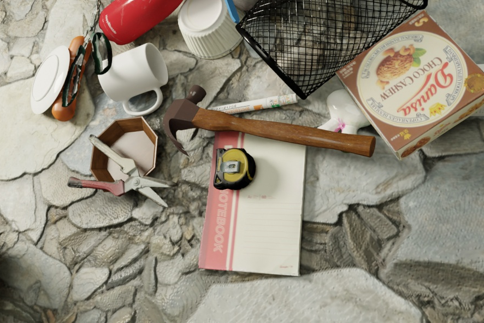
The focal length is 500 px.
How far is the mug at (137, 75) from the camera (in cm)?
84.2
